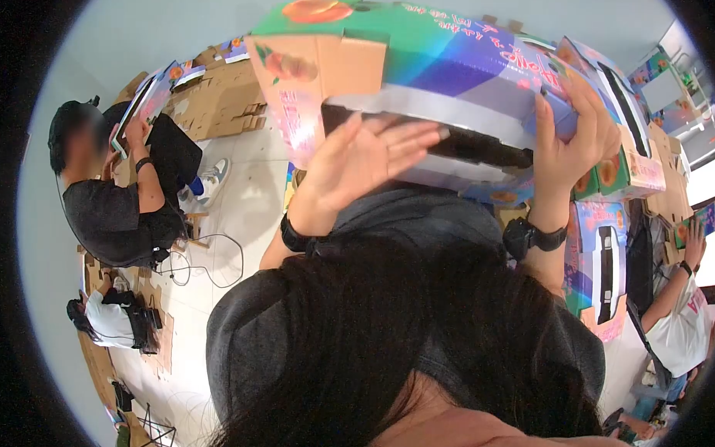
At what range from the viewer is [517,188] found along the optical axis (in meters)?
0.299

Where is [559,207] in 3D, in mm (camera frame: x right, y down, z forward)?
(241, -18, 205)

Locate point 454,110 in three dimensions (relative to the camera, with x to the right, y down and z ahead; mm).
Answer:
(95, -112, 200)

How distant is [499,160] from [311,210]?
0.250 meters

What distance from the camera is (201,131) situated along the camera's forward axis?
1139mm

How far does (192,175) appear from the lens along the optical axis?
91.5cm

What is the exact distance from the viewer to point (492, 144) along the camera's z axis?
243 mm

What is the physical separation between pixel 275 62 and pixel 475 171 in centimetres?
27.9

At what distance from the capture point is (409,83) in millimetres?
178

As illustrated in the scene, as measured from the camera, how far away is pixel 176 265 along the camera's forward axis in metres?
1.007

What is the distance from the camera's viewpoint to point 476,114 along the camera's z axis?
19.4 centimetres

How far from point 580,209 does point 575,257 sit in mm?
121

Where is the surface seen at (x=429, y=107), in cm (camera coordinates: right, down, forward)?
(6.9, -11.5, 20.4)

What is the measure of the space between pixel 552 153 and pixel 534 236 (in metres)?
0.130

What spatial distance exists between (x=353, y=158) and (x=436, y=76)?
0.413 feet

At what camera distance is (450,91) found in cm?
17.8

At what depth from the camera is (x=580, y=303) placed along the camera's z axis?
1.135 ft
